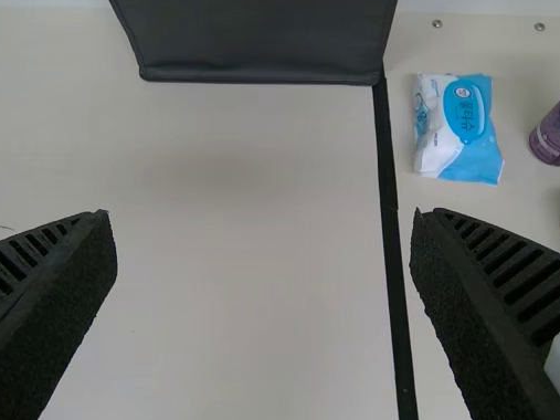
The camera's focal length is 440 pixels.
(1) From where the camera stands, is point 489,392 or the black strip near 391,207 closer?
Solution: Point 489,392.
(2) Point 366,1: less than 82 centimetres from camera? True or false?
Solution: True.
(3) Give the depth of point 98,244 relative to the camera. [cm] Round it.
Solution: Approx. 11 centimetres.
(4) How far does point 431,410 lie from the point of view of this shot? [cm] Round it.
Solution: Approx. 39 centimetres.
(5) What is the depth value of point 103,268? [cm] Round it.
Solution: Approx. 11 centimetres.
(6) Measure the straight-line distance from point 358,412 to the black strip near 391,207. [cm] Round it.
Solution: Approx. 21 centimetres.
